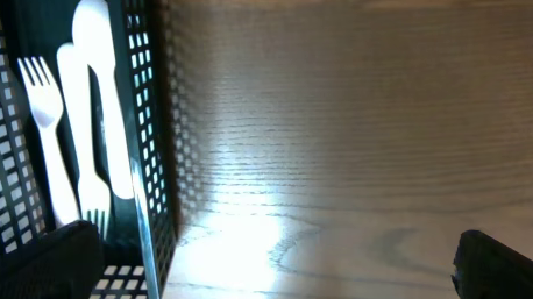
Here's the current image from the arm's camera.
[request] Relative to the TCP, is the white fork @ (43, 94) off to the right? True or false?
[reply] False
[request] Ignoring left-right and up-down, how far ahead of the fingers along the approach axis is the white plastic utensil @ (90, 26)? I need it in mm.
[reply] ~201 millimeters
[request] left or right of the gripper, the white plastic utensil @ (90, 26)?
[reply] Left
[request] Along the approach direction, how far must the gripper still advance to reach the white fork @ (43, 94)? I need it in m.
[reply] ~0.194 meters
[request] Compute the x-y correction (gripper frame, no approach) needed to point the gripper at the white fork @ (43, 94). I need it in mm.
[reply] 178 millimeters to the left, 32 millimeters down
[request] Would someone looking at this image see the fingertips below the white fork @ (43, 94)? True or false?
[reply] True
